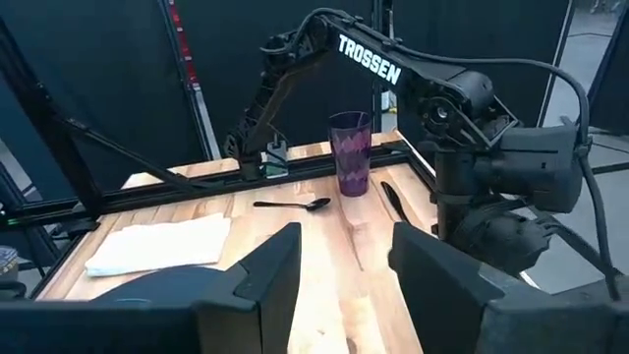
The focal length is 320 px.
> Which one is more distant from the lens: point <397, 83> or point <276, 217>?
Point <276, 217> is the more distant one.
> Please tell me the depth of point <340, 147> as seen from the camera. Report lengths in m.
0.61 meters, roughly.
> the depth at point <565, 113>, in m?
It's roughly 2.66 meters from the lens.
> Who's farther from the camera here, point <97, 52> or point <511, 25>?
Looks like point <511, 25>.
